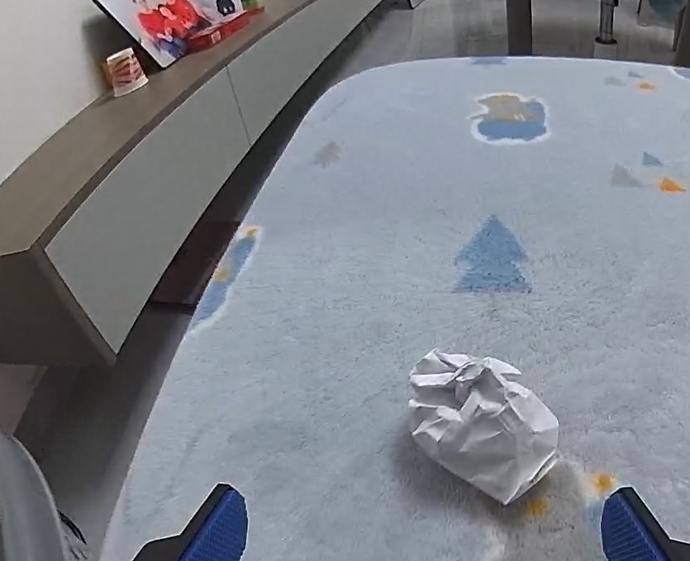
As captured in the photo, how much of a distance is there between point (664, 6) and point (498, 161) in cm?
97.0

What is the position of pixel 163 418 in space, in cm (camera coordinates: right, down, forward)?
(-7.7, 5.4, 19.5)

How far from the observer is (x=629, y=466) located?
13.6cm

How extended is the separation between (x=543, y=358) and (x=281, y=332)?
10.8 cm

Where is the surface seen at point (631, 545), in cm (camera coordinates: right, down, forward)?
(5.7, 5.3, 8.0)

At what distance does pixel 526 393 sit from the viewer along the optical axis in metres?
0.141

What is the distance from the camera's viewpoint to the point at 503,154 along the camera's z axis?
11.42 inches

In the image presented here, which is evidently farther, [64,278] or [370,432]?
[64,278]

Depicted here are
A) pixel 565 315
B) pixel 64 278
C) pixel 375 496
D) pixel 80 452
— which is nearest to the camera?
pixel 375 496

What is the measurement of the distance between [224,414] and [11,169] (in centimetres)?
83.1

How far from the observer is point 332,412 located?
179 mm

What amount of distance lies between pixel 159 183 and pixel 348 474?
2.164 feet

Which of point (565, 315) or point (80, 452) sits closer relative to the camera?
point (565, 315)

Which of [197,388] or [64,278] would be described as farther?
[64,278]

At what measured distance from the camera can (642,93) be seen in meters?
0.339

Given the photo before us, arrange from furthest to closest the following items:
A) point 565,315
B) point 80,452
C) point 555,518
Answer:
point 80,452 > point 565,315 > point 555,518

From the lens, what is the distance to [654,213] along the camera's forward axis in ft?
0.742

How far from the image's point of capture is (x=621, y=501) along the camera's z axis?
9.0 cm

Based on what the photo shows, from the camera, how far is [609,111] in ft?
1.050

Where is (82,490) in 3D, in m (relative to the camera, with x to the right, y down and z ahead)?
(-0.443, 0.317, 0.698)

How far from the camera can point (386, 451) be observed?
16.3cm

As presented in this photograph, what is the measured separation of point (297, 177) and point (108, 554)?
23.6cm

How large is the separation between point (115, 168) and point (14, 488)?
54.4cm
